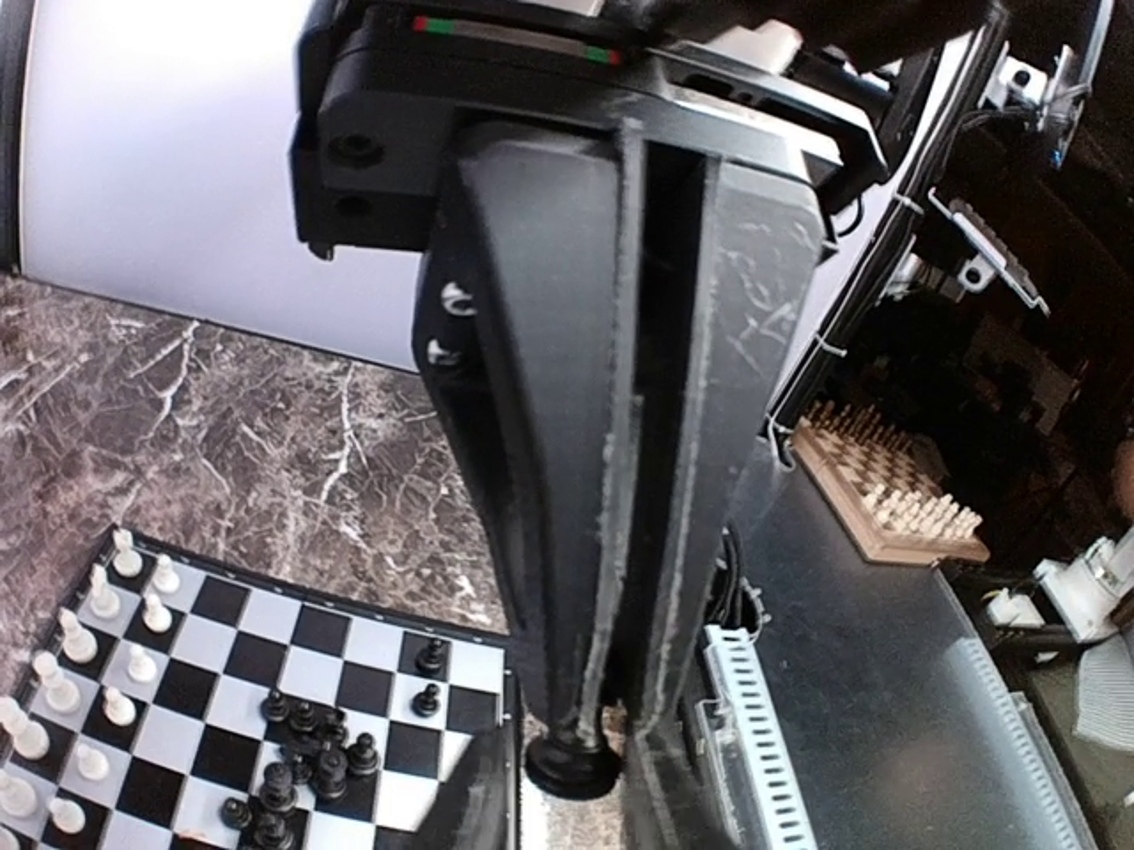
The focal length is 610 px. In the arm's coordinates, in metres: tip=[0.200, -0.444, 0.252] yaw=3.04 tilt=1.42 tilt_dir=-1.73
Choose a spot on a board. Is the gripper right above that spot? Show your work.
Board: at (250, 633)
Spot straight below the gripper: (566, 750)
Gap right in the picture: about -0.106 m
Gap up in the picture: about 0.143 m
Picture right, in the arm's axes = (cos(yaw), sin(yaw)) = (cos(3.04), sin(3.04)) = (-0.995, 0.101)
Picture up, in the arm's axes = (-sin(yaw), cos(yaw)) = (-0.101, -0.995)
Move = gap right * picture right + gap up * picture up = -0.106 * (-0.995, 0.101) + 0.143 * (-0.101, -0.995) = (0.091, -0.153) m
Goal = tip + move = (0.200, -0.444) + (0.091, -0.153) = (0.291, -0.597) m
Distance to move = sqrt(0.091^2 + (-0.153)^2) = 0.178 m
Lined up (within 0.02 m)? 0.178 >= 0.02, so no
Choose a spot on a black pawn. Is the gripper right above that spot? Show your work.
Black pawn: at (360, 753)
Spot straight below the gripper: (566, 750)
Gap right in the picture: about -0.030 m
Gap up in the picture: about 0.082 m
Picture right, in the arm's axes = (cos(yaw), sin(yaw)) = (cos(3.04), sin(3.04)) = (-0.995, 0.101)
Picture up, in the arm's axes = (-sin(yaw), cos(yaw)) = (-0.101, -0.995)
Move = gap right * picture right + gap up * picture up = -0.030 * (-0.995, 0.101) + 0.082 * (-0.101, -0.995) = (0.022, -0.085) m
Goal = tip + move = (0.200, -0.444) + (0.022, -0.085) = (0.222, -0.529) m
Distance to move = sqrt(0.022^2 + (-0.085)^2) = 0.088 m
Lined up (within 0.02 m)? 0.088 >= 0.02, so no
